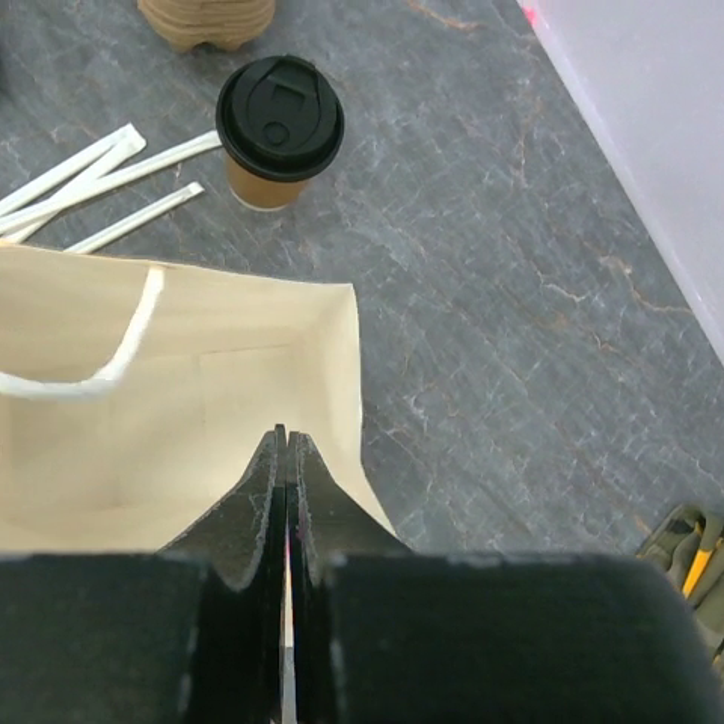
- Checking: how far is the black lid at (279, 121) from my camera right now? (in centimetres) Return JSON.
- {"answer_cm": 39.0}
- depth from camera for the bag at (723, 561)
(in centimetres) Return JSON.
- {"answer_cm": 49.1}
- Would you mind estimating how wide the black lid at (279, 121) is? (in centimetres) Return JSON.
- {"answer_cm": 8.3}
